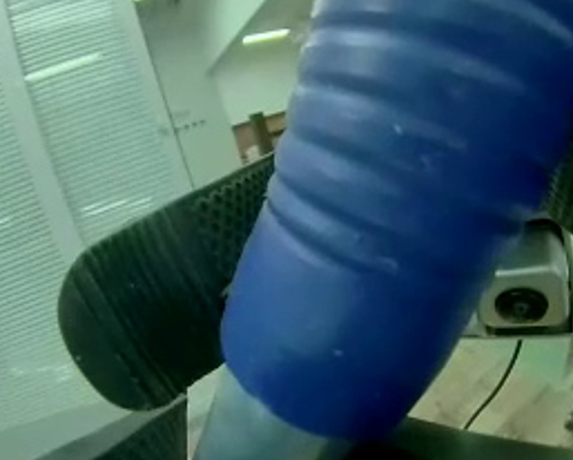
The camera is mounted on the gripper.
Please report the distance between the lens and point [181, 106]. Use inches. 166.0 in
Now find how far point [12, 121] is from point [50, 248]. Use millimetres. 488 mm
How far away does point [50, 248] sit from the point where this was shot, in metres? 1.041 m
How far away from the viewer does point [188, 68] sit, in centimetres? 416.9 cm
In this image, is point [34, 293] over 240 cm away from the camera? no
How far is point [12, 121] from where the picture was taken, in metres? 0.909 m
